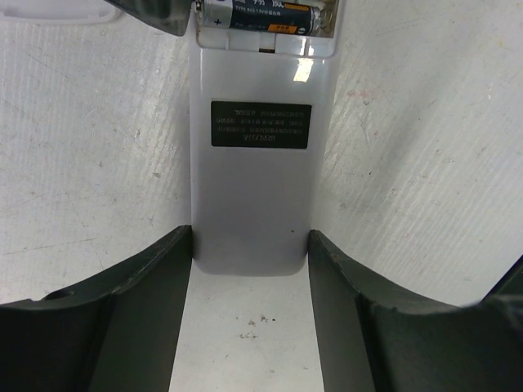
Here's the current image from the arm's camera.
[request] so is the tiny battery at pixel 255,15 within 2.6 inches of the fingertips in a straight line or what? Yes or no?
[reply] No
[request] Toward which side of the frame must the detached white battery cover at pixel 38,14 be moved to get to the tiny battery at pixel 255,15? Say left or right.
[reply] Right
